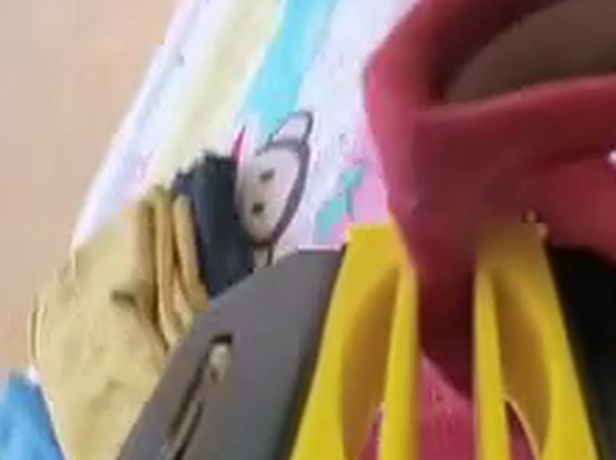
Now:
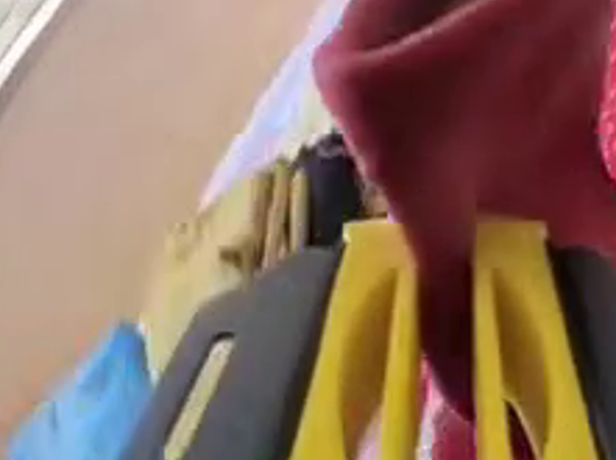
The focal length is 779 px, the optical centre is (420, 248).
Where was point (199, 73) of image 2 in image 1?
[50, 101]
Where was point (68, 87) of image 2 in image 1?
out of view
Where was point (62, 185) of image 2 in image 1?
out of view
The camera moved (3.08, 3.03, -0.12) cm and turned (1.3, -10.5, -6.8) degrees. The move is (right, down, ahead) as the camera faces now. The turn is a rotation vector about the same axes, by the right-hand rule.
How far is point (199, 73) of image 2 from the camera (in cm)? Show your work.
In image 1: (50, 101)
Lens distortion: too large to triangulate
Depth by eye ≈ 144.9 cm
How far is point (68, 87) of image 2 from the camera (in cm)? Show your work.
In image 1: out of view, so can't triangulate
Depth by eye ≈ 131.5 cm
